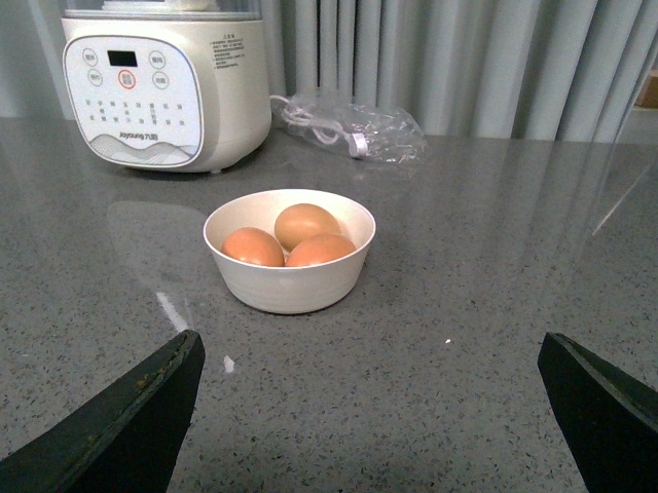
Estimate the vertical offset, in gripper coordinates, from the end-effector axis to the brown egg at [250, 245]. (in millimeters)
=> Down: 62 mm
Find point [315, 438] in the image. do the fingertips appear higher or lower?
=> Higher
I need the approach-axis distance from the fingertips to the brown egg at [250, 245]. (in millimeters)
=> 160 mm
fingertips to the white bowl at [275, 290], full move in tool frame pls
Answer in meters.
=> Left: 0.042 m, down: 0.076 m and forward: 0.129 m
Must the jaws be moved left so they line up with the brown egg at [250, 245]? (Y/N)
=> Y
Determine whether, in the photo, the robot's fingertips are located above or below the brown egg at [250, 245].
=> Below
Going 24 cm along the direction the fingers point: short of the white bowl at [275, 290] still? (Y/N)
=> N
